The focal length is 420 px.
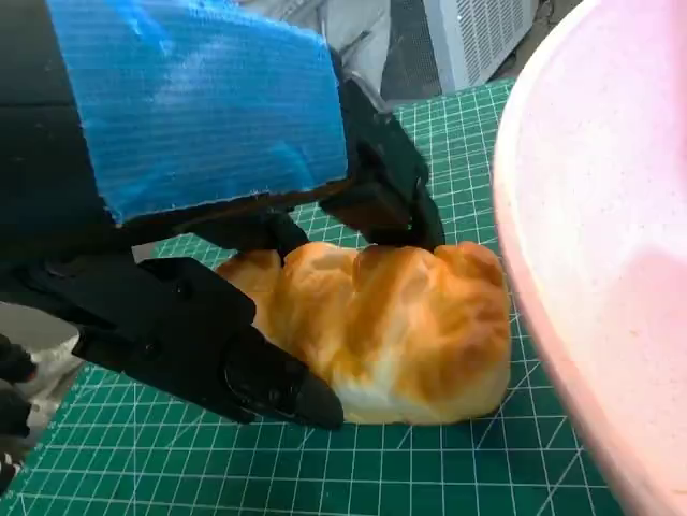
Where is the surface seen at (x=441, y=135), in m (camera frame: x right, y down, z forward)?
(0.060, -0.075, 0.254)

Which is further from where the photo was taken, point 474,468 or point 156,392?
point 156,392

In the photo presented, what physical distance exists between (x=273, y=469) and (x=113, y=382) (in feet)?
0.355

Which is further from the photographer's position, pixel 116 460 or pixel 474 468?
pixel 116 460

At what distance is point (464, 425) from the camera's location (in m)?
0.134

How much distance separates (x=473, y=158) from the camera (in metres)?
0.228

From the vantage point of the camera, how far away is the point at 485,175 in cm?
21.5

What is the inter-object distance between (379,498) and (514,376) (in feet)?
0.191

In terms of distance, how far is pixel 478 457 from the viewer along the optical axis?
0.126m

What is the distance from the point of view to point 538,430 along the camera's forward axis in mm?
125

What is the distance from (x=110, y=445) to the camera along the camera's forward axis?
0.592 feet

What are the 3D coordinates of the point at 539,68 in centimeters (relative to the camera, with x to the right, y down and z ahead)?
(3.9, -3.8, 8.2)

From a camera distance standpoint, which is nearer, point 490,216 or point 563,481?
point 563,481

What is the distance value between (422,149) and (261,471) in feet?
0.623

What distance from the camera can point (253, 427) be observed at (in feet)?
0.530

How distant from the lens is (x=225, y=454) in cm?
15.8

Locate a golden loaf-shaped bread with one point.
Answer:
(376, 328)
